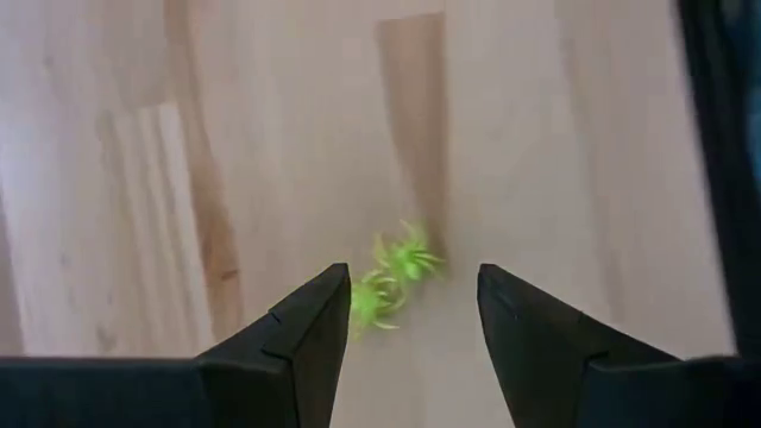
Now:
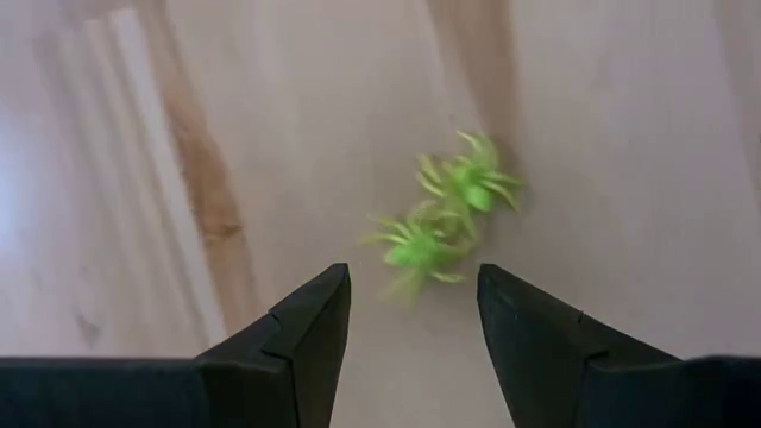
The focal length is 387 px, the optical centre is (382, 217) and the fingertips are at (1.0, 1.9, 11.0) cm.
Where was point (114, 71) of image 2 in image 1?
[155, 148]
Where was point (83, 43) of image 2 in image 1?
[134, 125]
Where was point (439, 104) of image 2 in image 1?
[393, 191]
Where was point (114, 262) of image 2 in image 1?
[134, 290]
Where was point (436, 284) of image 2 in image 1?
[377, 331]
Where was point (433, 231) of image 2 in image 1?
[378, 291]
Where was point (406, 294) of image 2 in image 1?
[353, 338]
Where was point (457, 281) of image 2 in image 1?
[392, 330]
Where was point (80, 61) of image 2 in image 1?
[129, 137]
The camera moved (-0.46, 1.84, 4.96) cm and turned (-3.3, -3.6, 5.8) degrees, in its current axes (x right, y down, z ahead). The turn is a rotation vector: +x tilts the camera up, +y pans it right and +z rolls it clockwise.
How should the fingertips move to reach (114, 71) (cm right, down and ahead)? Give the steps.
Match in image 1: (155, 148)
Lens distortion: small
With the camera's turn undone = (155, 148) rotated by (3.3, 3.6, -5.8) degrees = (178, 149)
Shift in y = 149 - 71 = 78 px
Pixels from centre = 149 - 217 = -68 px
Depth = (focal length * move down - pixels from centre * move ahead) / shift = (387 * 1.84 - (-68) * 4.96) / 78 = (712.08 - (-337.28)) / 78 = 1049.36 / 78 = 13.5 cm
Right of the camera ~ -9.5 cm
Down from the camera ~ -5.1 cm
Offset = (right, down, depth) - fingertips = (-9.5, -5.1, 13.5) - (1.0, 1.9, 11.0) = (-10.5, -7.0, 2.5) cm
Would closing now pinch that exact spot? no
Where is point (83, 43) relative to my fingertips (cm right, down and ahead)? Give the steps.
Match in image 1: (134, 125)
Lens distortion: small
With the camera's turn undone = (134, 125) rotated by (3.3, 3.6, -5.8) degrees = (155, 129)
Shift in y = 129 - 43 = 86 px
Pixels from centre = 129 - 217 = -88 px
Depth = (focal length * move down - pixels from centre * move ahead) / shift = (387 * 1.84 - (-88) * 4.96) / 86 = (712.08 - (-436.48)) / 86 = 1148.56 / 86 = 13.4 cm
Right of the camera ~ -10.5 cm
Down from the camera ~ -6.1 cm
Offset = (right, down, depth) - fingertips = (-10.5, -6.1, 13.4) - (1.0, 1.9, 11.0) = (-11.5, -8.0, 2.4) cm
Would closing now pinch that exact spot? no
